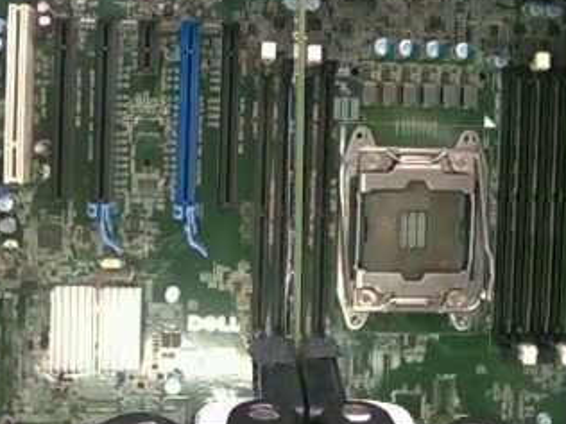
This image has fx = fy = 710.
The camera is separated from pixel (321, 201) by 36 cm.
The camera is separated from pixel (15, 212) by 35 cm.
The distance from the camera to pixel (49, 0) comes out to 34 cm.
Pixel (385, 212) is at a depth of 36 cm.
